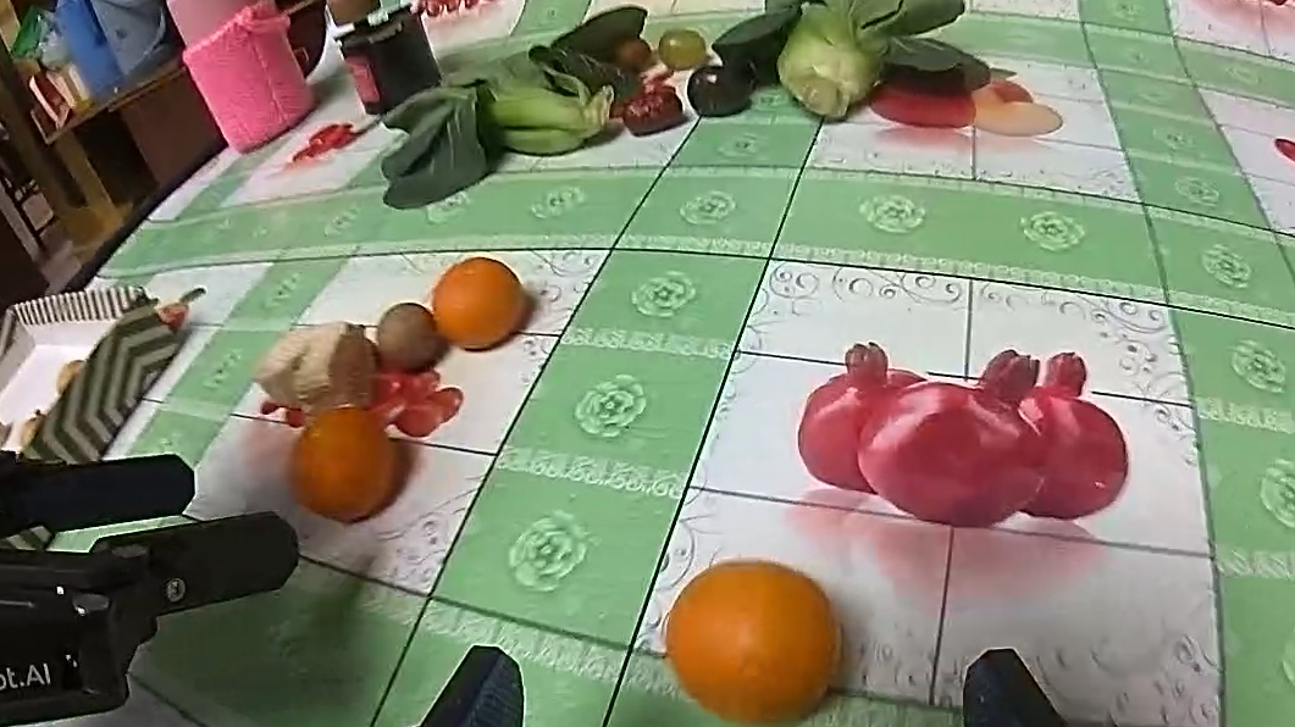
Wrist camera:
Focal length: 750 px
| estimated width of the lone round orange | 34 mm |
